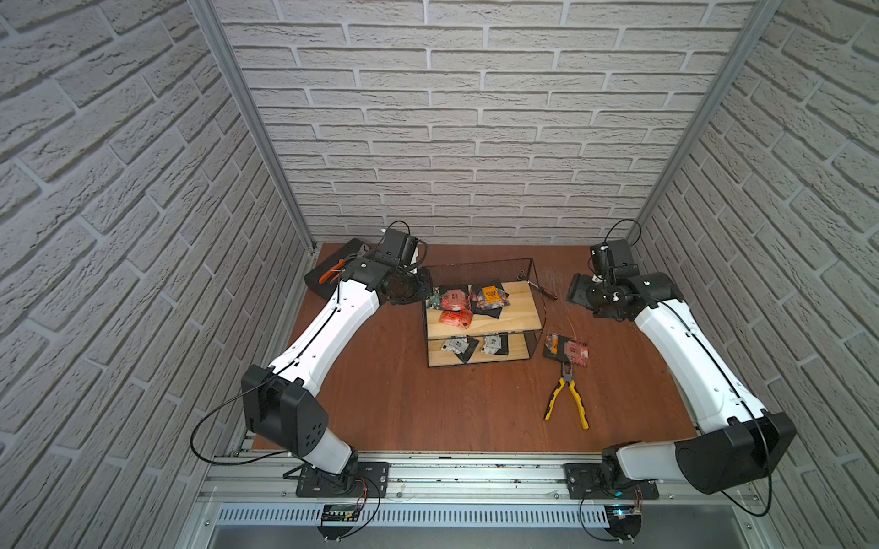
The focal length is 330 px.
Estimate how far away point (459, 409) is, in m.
0.860
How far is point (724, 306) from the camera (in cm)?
82.0
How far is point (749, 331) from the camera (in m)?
0.748
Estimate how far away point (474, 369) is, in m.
0.933
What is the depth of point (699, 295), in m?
0.902
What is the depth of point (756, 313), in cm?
73.1
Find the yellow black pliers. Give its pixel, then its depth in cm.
(567, 368), 92.3 cm
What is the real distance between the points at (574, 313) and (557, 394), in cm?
28.4
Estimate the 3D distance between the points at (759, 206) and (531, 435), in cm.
73.0
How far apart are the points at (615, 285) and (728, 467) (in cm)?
27.2
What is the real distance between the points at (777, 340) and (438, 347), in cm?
76.3
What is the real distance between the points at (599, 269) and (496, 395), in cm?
45.2
